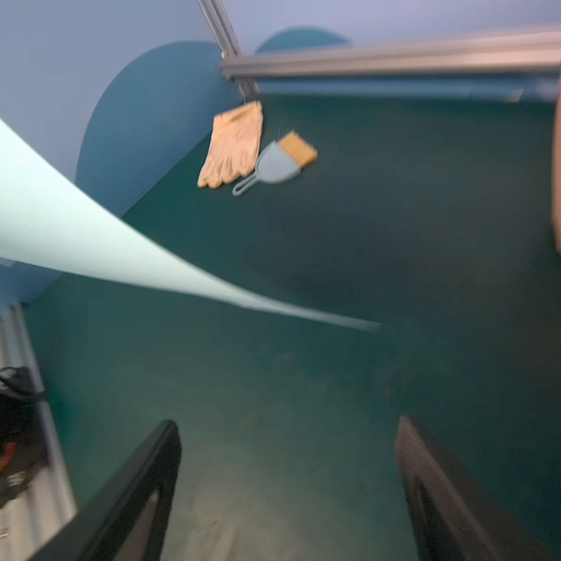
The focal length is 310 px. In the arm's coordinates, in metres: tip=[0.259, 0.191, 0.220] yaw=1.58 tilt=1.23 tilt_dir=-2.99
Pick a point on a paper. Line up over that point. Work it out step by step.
Paper: pixel (12, 207)
Where the gripper would land: (382, 527)
Gap right in the picture ~ -0.101 m
Gap up in the picture ~ 0.081 m
Picture right, in the arm's axes = (cos(yaw), sin(yaw)) = (cos(1.58), sin(1.58)) = (-0.009, 1.000)
Picture up, in the arm's axes = (-sin(yaw), cos(yaw)) = (-1.000, -0.009)
Move = gap right * picture right + gap up * picture up = -0.101 * (-0.009, 1.000) + 0.081 * (-1.000, -0.009) = (-0.080, -0.102) m
New position = tip + move = (0.259, 0.191) + (-0.080, -0.102) = (0.179, 0.089) m
Distance to move = sqrt((-0.080)**2 + (-0.102)**2) = 0.130 m
Already lined up (within 0.02 m)? 0.130 >= 0.02, so no
